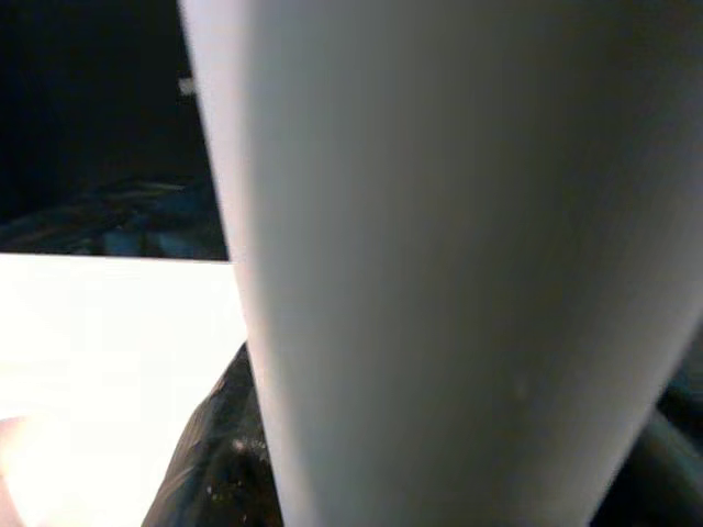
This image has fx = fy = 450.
depth from camera for the point at (x=399, y=105)
Use centimeters.
Roughly 4.1 cm.
How much is the distance from the point at (x=588, y=223) to the point at (x=331, y=237)? Use centimeters.
Roughly 2.6 cm.
what depth is the point at (x=331, y=237) at
Use centimeters.
Roughly 4.8 cm.
Tell which is farther away: the point at (x=209, y=406) or the point at (x=588, y=223).
The point at (x=209, y=406).
